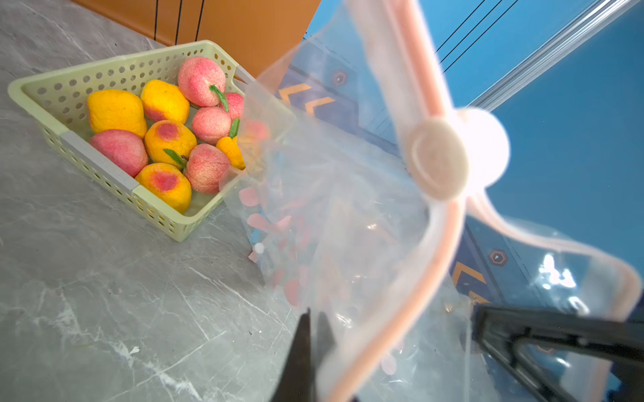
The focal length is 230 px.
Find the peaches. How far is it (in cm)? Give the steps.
Location: (201, 80)
Opposite edges: (191, 102), (211, 60)
Apparent size = √((211 − 191)² + (102 − 60)²) = 47 px
True size ≈ 6.6 cm
Depth = focal length × true size ÷ apparent size = 230 × 6.6 ÷ 47 = 32.3 cm
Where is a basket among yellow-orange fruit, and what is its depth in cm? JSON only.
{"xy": [114, 109], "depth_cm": 27.8}
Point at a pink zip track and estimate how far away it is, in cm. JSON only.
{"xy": [442, 243], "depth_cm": 4.9}
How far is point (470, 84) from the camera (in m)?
0.69
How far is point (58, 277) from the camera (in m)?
0.23
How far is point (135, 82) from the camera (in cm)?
32.9
